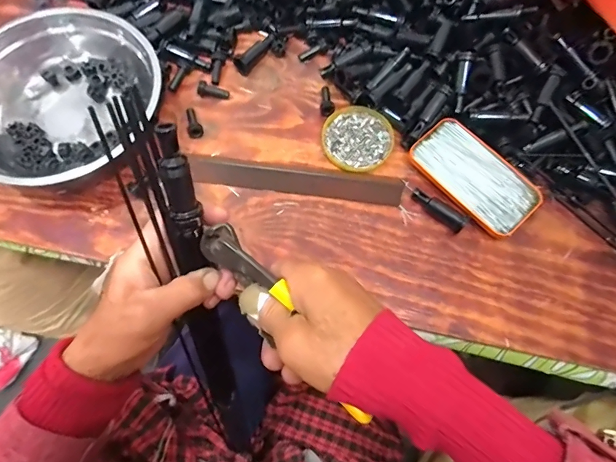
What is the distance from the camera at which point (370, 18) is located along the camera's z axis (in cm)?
50.6

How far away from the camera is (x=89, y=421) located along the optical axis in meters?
0.297

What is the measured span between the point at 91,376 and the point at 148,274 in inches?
3.31

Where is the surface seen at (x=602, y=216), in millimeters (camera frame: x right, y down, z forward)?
(342, -17, 467)

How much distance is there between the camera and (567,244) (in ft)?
1.469

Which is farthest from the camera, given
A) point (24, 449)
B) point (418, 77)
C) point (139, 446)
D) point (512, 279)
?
point (418, 77)

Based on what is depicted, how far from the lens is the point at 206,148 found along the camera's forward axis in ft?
1.564

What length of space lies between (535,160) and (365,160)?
200 mm

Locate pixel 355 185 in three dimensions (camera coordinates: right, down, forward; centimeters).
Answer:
(5.5, -5.3, 46.6)

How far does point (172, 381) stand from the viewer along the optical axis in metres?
0.490

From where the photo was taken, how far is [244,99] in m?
0.503

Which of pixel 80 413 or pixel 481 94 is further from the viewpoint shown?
pixel 481 94

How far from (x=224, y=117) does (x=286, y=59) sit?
4.58 inches

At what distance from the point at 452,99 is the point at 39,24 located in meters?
0.485

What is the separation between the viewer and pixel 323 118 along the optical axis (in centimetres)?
49.1

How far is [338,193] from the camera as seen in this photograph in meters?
0.464

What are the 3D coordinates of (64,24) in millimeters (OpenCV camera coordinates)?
(-286, -243, 472)

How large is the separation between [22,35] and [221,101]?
23.3 centimetres

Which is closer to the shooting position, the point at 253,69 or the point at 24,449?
the point at 24,449

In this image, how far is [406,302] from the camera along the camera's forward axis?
1.394 feet

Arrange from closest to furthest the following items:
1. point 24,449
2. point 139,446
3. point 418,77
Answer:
point 24,449, point 139,446, point 418,77

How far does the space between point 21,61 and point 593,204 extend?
69.5 centimetres

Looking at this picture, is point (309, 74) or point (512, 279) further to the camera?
point (309, 74)
